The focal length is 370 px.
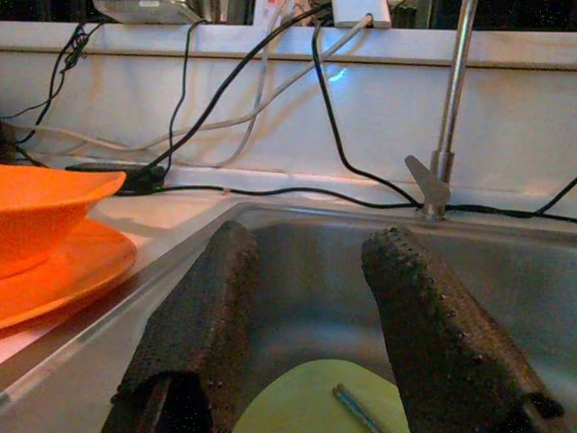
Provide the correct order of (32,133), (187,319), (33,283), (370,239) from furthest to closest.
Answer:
1. (32,133)
2. (33,283)
3. (370,239)
4. (187,319)

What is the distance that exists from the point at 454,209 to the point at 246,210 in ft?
0.977

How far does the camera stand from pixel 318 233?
1.509 feet

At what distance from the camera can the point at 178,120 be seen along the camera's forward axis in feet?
1.839

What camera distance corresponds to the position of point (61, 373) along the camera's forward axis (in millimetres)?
166

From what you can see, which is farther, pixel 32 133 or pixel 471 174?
pixel 32 133

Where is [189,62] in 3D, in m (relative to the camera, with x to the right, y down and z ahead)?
(-0.147, -0.222, 0.539)

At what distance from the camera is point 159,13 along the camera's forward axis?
0.486 meters

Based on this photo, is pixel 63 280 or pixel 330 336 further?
pixel 330 336

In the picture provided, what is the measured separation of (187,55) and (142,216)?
0.797 ft

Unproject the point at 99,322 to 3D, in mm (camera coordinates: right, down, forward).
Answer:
(-109, 64, 207)

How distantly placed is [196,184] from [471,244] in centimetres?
40.2

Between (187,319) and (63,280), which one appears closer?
(187,319)

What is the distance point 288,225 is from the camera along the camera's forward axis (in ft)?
1.487

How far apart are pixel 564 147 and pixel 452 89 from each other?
0.638 feet

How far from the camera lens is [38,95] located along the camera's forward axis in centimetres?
59.9

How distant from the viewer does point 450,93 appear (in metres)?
0.439

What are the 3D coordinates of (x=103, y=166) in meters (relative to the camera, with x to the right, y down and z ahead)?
(-0.289, -0.069, 0.562)

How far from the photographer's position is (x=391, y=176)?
1.739 ft

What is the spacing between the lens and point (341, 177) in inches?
21.52

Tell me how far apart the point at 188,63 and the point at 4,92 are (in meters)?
0.341

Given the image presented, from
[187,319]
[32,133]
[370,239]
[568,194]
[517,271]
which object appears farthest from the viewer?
[32,133]

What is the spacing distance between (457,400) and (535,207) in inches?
21.54
